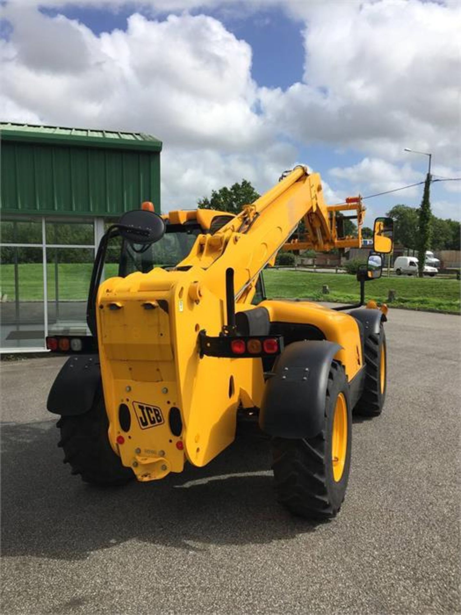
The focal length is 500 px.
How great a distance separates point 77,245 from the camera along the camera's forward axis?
1047 centimetres

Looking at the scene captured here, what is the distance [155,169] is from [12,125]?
10.4 feet

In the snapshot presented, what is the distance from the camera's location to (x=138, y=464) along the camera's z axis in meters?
3.23

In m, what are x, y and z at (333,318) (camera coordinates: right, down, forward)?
(0.90, 0.10, 4.43)

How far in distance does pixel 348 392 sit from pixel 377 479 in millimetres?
835

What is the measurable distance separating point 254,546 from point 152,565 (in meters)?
0.64

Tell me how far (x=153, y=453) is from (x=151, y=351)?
2.22 feet

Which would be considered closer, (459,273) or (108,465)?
(108,465)

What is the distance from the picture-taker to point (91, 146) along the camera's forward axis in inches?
383

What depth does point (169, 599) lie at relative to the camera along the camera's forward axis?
8.68 feet

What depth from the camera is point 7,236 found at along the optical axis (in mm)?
10664

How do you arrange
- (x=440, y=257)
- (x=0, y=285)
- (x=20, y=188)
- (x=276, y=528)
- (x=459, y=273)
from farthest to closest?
(x=440, y=257) > (x=459, y=273) > (x=0, y=285) > (x=20, y=188) > (x=276, y=528)

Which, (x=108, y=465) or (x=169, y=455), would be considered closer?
(x=169, y=455)

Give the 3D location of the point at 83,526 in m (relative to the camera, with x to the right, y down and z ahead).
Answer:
(-1.00, 1.50, 3.45)

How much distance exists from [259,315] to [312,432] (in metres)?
1.20

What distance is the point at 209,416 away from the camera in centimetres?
328

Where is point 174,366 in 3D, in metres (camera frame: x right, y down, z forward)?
(-0.34, 0.35, 3.04)

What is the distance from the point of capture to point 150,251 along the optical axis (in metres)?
4.77

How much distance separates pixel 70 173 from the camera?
31.9 feet

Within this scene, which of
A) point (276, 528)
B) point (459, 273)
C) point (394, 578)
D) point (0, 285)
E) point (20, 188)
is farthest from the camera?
point (459, 273)

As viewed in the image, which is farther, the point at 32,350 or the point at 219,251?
the point at 32,350

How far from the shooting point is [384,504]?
3645mm

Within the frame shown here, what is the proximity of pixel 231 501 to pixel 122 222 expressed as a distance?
2.16 m
